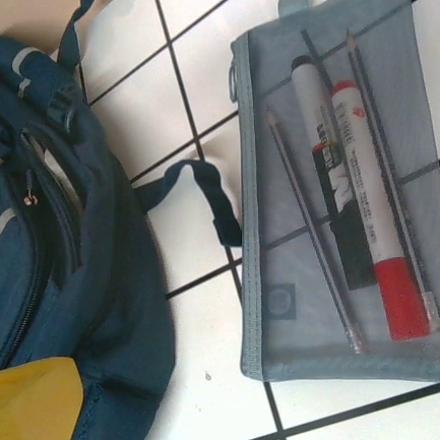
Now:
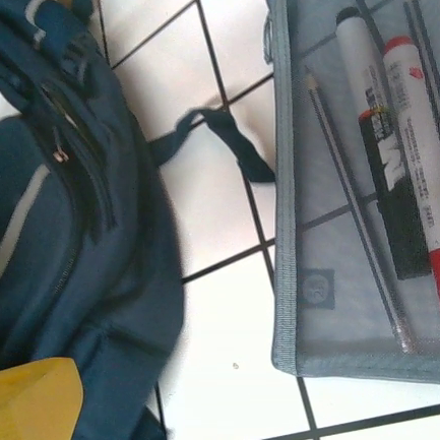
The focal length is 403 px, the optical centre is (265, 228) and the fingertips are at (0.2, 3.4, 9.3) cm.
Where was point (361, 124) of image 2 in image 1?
[314, 155]
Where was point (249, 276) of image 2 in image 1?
[220, 293]
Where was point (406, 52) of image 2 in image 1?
[351, 94]
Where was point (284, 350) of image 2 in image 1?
[251, 358]
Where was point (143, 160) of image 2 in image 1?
[124, 199]
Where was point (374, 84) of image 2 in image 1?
[324, 121]
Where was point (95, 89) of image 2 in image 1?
[80, 135]
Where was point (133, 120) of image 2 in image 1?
[115, 161]
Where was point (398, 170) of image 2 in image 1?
[346, 194]
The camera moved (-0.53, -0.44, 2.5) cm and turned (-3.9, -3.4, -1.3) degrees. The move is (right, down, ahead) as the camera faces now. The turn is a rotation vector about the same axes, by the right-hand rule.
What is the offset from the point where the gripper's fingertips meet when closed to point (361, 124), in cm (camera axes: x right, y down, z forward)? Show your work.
Match in image 1: (314, 155)
Lens distortion: small
With the camera's turn undone = (314, 155) rotated by (3.9, 3.4, 1.3) degrees = (341, 127)
Disparity in x = 341 − 361 = -20 px
Pixels from centre = 341 − 265 = 76 px
Depth = (focal length × move right − pixels from centre × move ahead) ÷ disparity = (403 × (-0.53) − 76 × 2.5) ÷ (-20) = (-213.59 − 190) ÷ (-20) = -403.59 ÷ (-20) = 20.2 cm
Right of the camera = (x − centre x) × depth ÷ focal length = (361 − 265) × 20.2 ÷ 403 = 4.8 cm
Down from the camera = (y − centre y) × depth ÷ focal length = (124 − 228) × 20.2 ÷ 403 = -5.2 cm
From the fingertips = (right, down, depth) − fingertips = (4.8, -5.2, 20.2) − (0.2, 3.4, 9.3) = (4.6, -8.6, 10.9) cm
Between the fingers? no
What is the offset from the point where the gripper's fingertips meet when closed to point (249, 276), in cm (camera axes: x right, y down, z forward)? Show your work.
Match in image 1: (220, 293)
Lens distortion: small
With the camera's turn undone = (220, 293) rotated by (3.9, 3.4, 1.3) degrees = (243, 264)
Disparity in y = 264 − 276 = -12 px
Pixels from centre = 264 − 228 = 36 px
Depth = (focal length × move down − pixels from centre × move ahead) ÷ disparity = (403 × (-0.44) − 36 × 2.5) ÷ (-12) = (-177.32 − 90) ÷ (-12) = -267.32 ÷ (-12) = 22.3 cm
Right of the camera = (x − centre x) × depth ÷ focal length = (249 − 265) × 22.3 ÷ 403 = -0.9 cm
Down from the camera = (y − centre y) × depth ÷ focal length = (276 − 228) × 22.3 ÷ 403 = 2.7 cm
From the fingertips = (right, down, depth) − fingertips = (-0.9, 2.7, 22.3) − (0.2, 3.4, 9.3) = (-1.1, -0.7, 13.0) cm
Between the fingers? no
